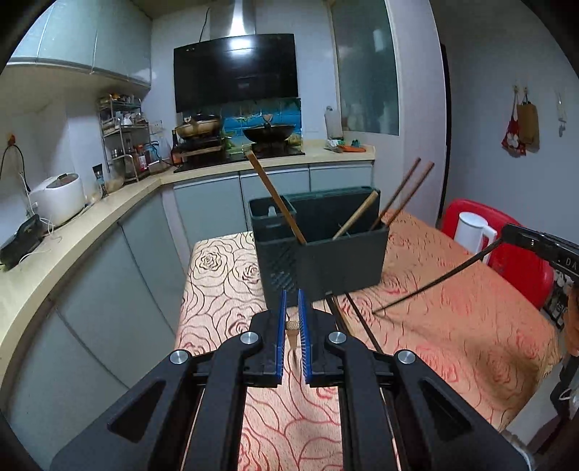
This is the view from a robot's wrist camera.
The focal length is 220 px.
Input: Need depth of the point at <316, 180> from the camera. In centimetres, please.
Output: About 116.4 cm
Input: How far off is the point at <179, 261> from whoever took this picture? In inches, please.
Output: About 48.2 in
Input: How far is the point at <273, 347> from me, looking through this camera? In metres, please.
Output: About 0.072 m
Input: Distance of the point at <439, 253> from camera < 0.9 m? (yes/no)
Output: Yes
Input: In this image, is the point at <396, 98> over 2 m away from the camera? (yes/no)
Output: No
